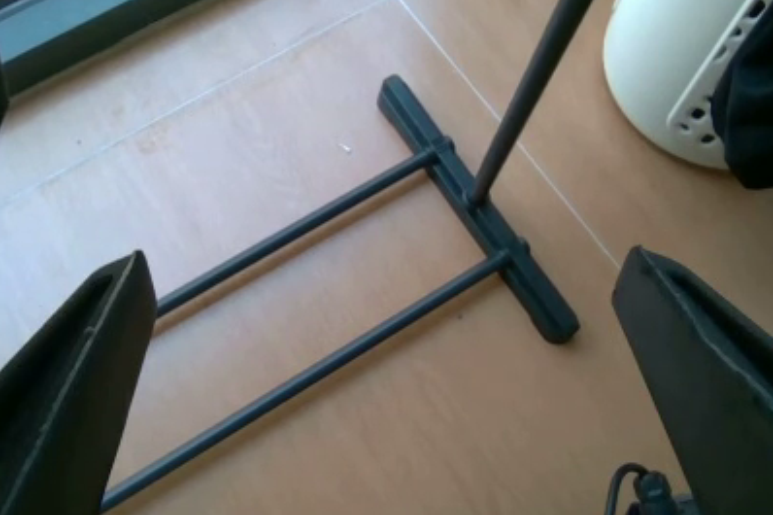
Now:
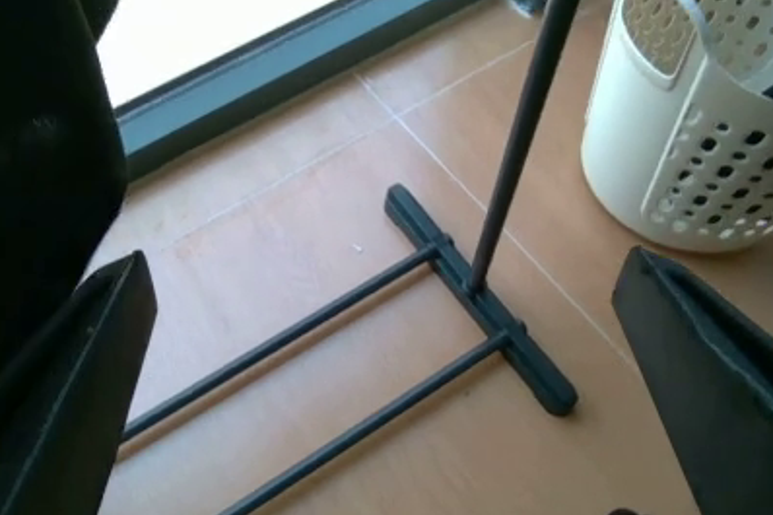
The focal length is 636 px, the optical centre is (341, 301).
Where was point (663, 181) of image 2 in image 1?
[700, 89]
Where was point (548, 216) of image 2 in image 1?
[561, 120]
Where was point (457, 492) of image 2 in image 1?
[444, 422]
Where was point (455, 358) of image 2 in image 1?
[450, 279]
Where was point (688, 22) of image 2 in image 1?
out of view
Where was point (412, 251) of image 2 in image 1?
[408, 155]
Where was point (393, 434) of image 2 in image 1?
[379, 358]
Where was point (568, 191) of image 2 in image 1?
[583, 88]
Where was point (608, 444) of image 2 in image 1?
[607, 375]
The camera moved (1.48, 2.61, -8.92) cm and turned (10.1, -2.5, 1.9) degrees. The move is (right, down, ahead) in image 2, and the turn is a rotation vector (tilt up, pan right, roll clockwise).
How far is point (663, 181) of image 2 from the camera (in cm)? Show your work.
Match in image 1: (700, 89)
Lens distortion: small
Corrected for the turn = (700, 89) rotated by (-10.1, 2.5, -1.9) degrees = (715, 192)
Disparity in x = 715 - 663 = 52 px
Pixels from centre = 715 - 341 = 374 px
Depth = (focal length * move right - pixels from centre * move ahead) / disparity = (636 * 1.48 - 374 * (-8.92)) / 52 = (941.28 - (-3336.08)) / 52 = 4277.36 / 52 = 82.3 cm
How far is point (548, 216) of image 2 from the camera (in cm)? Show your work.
Match in image 1: (561, 120)
Lens distortion: small
Corrected for the turn = (561, 120) rotated by (-10.1, 2.5, -1.9) degrees = (580, 227)
Disparity in x = 580 - 548 = 32 px
Pixels from centre = 580 - 341 = 239 px
Depth = (focal length * move right - pixels from centre * move ahead) / disparity = (636 * 1.48 - 239 * (-8.92)) / 32 = (941.28 - (-2131.88)) / 32 = 3073.16 / 32 = 96.0 cm
